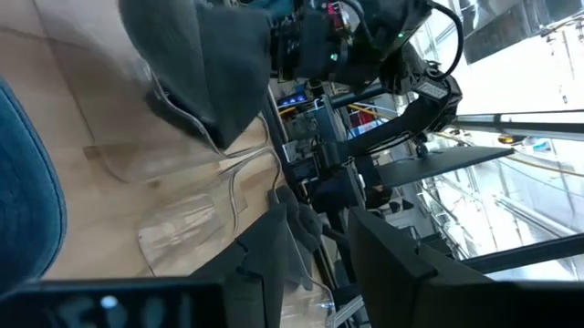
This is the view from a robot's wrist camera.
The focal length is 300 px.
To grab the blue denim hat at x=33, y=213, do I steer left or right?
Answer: Left!
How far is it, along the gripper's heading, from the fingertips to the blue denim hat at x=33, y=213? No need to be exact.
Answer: Roughly 0.04 m.
